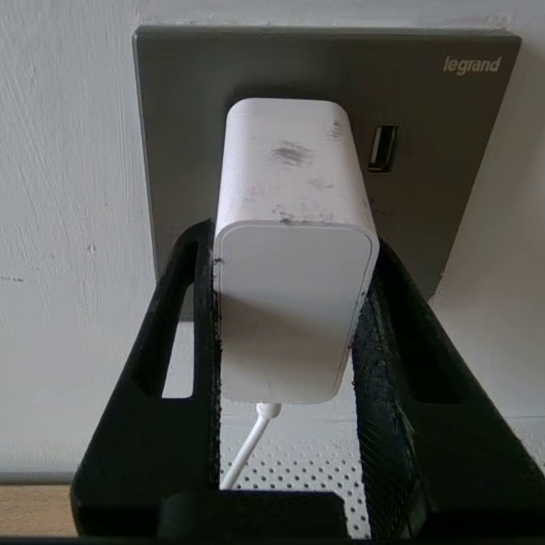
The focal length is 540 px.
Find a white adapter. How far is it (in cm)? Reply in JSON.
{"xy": [293, 231], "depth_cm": 9.1}
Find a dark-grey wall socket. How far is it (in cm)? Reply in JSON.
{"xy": [446, 141], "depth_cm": 13.0}
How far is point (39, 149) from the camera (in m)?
0.141
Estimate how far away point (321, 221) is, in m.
0.090
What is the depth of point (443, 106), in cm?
12.5
